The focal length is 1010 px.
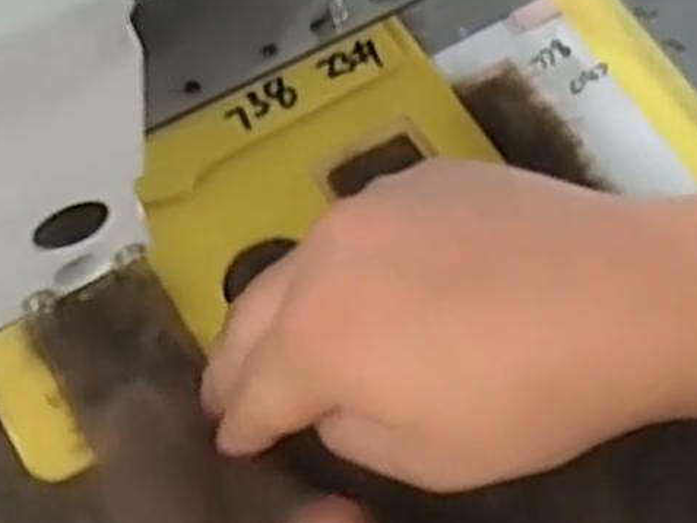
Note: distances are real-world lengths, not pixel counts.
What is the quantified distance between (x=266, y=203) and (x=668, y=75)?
16.3 centimetres

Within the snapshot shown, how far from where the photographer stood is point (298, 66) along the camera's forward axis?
14.84 inches

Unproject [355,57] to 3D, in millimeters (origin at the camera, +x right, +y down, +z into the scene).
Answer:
(4, -75, 378)

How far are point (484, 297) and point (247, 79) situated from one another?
0.529ft

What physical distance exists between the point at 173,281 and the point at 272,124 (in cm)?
6.6

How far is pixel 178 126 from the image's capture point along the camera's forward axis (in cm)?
37.0

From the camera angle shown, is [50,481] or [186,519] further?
[50,481]

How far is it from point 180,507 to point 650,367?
0.139m

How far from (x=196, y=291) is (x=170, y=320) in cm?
1.3

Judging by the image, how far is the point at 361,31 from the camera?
14.99 inches

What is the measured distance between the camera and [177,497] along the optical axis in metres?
0.301

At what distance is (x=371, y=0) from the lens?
1.260ft

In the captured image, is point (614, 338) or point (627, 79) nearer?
point (614, 338)

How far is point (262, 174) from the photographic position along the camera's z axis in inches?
14.40

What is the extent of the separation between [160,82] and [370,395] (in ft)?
0.559

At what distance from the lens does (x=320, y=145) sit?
369mm

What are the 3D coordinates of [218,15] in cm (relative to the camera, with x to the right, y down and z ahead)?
(-4.6, -9.0, 38.5)

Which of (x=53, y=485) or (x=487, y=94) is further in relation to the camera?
(x=487, y=94)

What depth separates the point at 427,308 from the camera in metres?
0.249

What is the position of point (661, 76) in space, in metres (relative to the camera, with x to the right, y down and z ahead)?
(0.122, -0.073, 0.382)

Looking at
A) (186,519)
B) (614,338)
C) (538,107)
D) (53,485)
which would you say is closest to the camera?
(614,338)

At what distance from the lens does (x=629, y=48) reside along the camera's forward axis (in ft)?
1.271

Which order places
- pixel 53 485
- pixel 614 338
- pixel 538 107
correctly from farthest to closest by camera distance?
1. pixel 538 107
2. pixel 53 485
3. pixel 614 338
